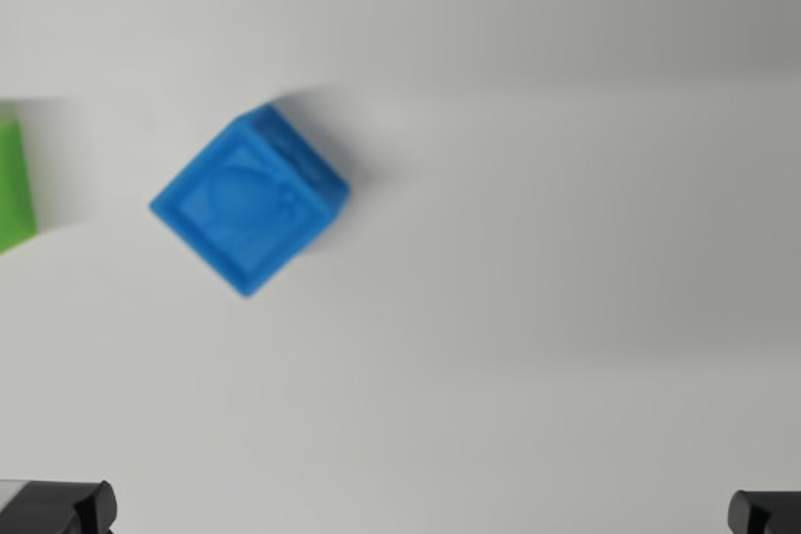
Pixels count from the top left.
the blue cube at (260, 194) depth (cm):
30.7
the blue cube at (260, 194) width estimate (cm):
6.9
